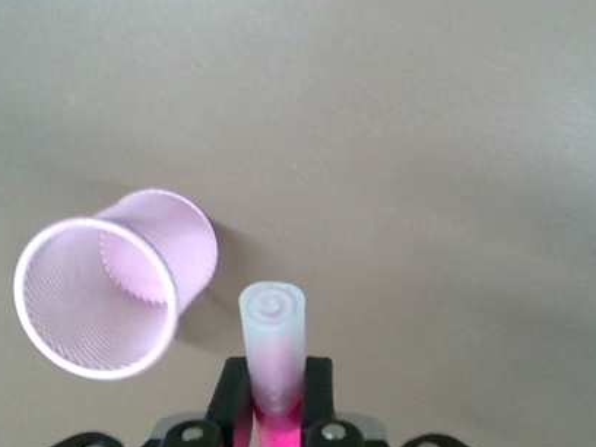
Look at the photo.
I'd like to know the width of the pink cup. Measure in m. Leave out the unit. 0.083
What's the length of the vector from the pink cup located at (x=105, y=284) to the pink marker located at (x=270, y=304)? Measure in m. Leave out the unit. 0.279
How long does the pink cup measure from end to end? Measure in m. Leave out the unit. 0.123
I want to know how far the pink cup is from the camera. Measure in m. Leave out the unit. 0.380
